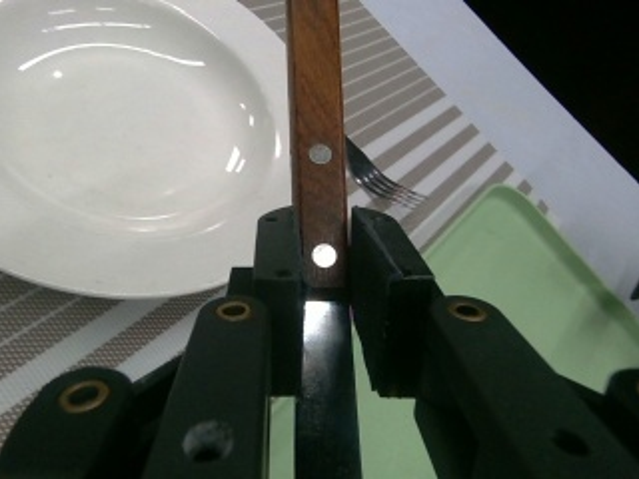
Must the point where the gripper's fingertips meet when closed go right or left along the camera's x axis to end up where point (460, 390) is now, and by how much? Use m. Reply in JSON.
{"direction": "right", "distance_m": 0.020}

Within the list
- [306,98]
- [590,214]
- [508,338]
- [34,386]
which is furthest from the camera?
[590,214]

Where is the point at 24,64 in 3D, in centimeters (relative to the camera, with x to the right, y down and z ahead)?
(-14.9, -8.9, 20.5)

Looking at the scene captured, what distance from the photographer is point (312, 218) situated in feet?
0.326

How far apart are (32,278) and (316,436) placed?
0.122 m

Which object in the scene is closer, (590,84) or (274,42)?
(274,42)

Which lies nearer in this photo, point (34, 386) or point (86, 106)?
point (34, 386)

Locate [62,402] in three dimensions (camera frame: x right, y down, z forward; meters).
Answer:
(-0.033, 0.021, 0.052)

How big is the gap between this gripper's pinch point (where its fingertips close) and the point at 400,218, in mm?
202

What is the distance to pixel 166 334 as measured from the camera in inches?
7.70

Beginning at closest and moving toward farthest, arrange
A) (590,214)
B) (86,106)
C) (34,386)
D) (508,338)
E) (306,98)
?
(508,338), (306,98), (34,386), (86,106), (590,214)

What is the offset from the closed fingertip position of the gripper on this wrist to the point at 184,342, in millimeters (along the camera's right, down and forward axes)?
(-63, 46, 86)

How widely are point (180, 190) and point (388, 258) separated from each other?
6.61 inches

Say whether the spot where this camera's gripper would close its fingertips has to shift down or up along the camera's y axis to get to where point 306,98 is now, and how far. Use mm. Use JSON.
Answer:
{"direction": "up", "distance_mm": 35}

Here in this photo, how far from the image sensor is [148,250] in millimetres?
179

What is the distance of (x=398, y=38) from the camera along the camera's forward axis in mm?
415

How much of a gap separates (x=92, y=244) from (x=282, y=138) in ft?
0.396

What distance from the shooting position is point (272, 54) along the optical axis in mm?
265

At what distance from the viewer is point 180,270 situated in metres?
0.177

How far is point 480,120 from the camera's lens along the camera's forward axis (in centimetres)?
41.4

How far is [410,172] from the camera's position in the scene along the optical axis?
1.093 feet

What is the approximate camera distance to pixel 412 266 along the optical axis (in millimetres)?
79

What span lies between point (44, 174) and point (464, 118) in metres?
0.343

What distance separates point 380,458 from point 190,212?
0.155 metres

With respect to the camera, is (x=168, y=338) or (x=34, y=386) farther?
(x=168, y=338)

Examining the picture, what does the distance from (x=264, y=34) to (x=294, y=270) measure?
0.234 m

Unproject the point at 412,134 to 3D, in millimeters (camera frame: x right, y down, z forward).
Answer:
(73, -84, 356)
